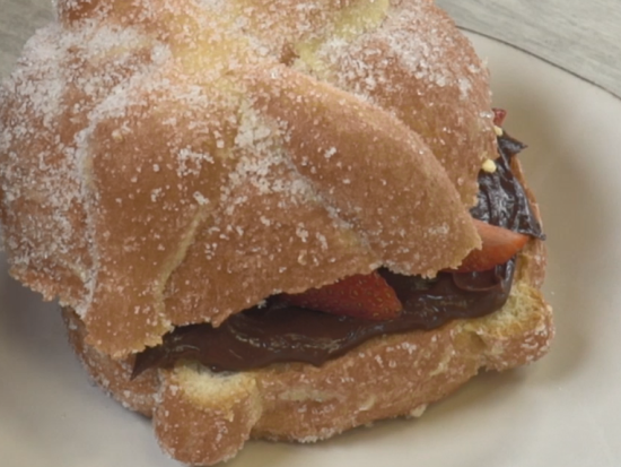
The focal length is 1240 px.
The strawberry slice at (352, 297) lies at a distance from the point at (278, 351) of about 2.0 centimetres.
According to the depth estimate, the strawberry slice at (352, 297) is 27.2 centimetres from the camera.
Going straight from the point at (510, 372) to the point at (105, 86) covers 11.7 centimetres.
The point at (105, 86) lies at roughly 26.5 centimetres from the camera.
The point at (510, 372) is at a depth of 30.0 centimetres.
